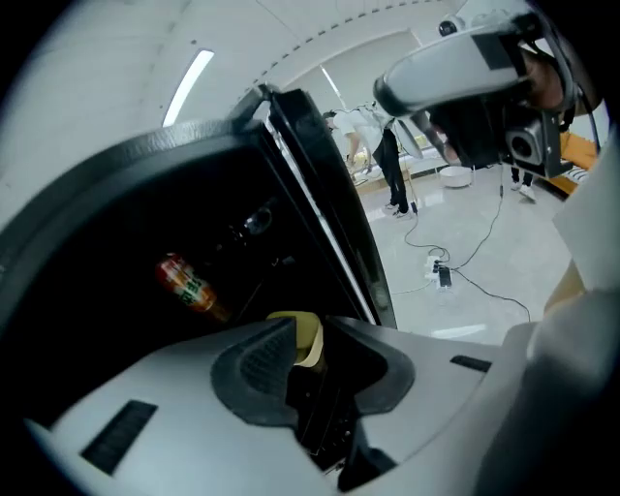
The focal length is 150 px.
Depth ordering question: the surface at (419,228) in front of the surface at (430,167) relative to the camera? (Y/N)
Answer: Y
distance camera the surface at (391,220)
Answer: 181.1 centimetres
Can you tell how far the surface at (420,330) is from the camera?
Answer: 75.4 centimetres
which one is more distant the surface at (426,262) or the surface at (409,310)
Answer: the surface at (426,262)
Kindly provide the distance between the surface at (426,262) and the surface at (420,330).
Answer: 63.9 centimetres
Compute the depth of the surface at (425,324) in camera coordinates.
Answer: 76.5 centimetres
